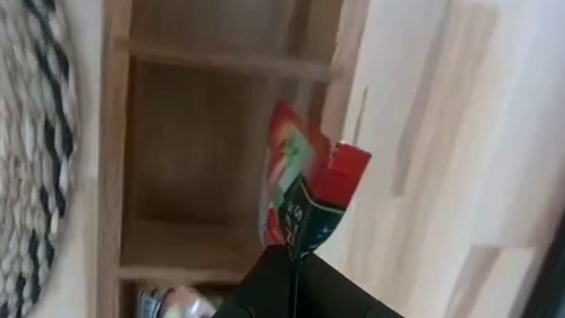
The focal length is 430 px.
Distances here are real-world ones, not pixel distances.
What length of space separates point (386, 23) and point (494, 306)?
174mm

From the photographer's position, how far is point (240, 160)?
0.185 m

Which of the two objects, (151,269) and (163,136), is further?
(163,136)

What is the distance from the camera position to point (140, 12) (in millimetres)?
162

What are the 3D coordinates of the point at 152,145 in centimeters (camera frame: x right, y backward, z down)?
(-5.5, -17.7, -0.6)

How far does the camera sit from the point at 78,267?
7.53 inches

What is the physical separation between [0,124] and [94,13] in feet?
0.189

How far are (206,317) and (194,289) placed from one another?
1.1 cm

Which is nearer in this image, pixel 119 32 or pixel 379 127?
pixel 119 32

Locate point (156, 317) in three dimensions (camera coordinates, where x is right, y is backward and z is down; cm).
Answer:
(-4.8, -15.7, 6.0)

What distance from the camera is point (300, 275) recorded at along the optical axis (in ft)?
0.286

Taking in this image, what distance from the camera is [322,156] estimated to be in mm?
96

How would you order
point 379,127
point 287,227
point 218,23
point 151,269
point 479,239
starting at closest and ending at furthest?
point 287,227 → point 151,269 → point 218,23 → point 379,127 → point 479,239

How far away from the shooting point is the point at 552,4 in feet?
0.664

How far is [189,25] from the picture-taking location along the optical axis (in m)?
0.167

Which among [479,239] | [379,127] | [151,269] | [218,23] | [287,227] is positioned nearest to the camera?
[287,227]

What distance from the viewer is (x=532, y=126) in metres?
0.220

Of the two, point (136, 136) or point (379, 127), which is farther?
point (379, 127)

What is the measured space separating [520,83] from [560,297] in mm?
123

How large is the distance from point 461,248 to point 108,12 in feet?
0.670

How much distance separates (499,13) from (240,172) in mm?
132

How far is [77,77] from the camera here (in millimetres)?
168

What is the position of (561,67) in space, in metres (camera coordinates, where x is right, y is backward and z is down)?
(0.129, -0.213, -0.042)
